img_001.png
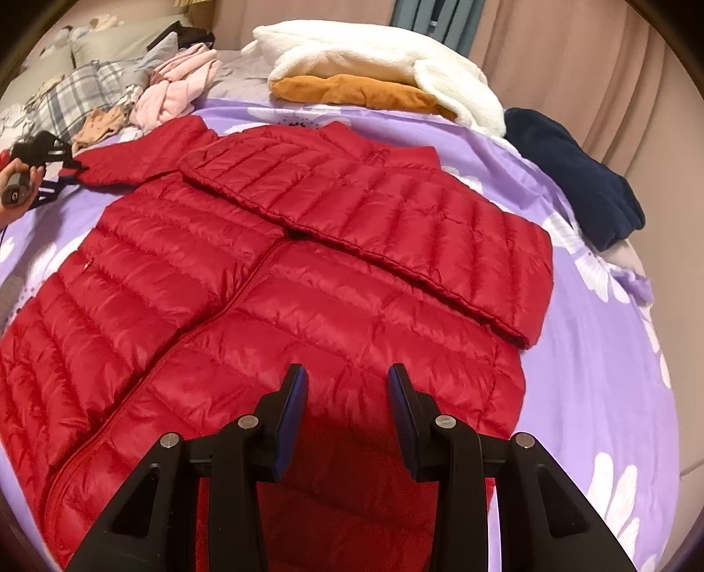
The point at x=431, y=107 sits 0.359 meters from the camera.
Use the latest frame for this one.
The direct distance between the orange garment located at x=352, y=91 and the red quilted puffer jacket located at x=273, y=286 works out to 0.417 meters.
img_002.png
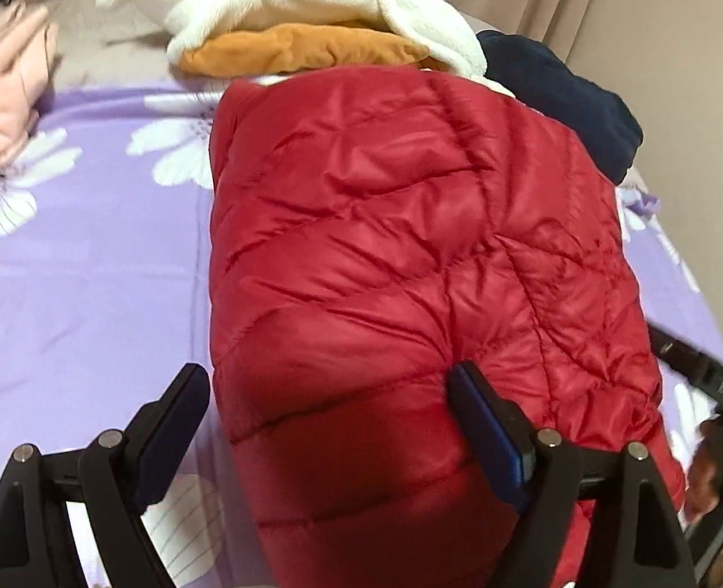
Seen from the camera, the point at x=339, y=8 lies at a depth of 0.323 meters.
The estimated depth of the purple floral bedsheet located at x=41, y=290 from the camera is 0.182 meters.
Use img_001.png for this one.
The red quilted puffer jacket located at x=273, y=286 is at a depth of 0.156 meters.
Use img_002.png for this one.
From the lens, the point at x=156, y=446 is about 0.067 meters away.
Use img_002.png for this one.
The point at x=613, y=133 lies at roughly 0.410 meters from the camera.
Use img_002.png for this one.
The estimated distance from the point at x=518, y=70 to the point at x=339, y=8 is 0.304 meters.
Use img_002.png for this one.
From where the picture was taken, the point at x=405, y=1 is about 0.347 meters away.
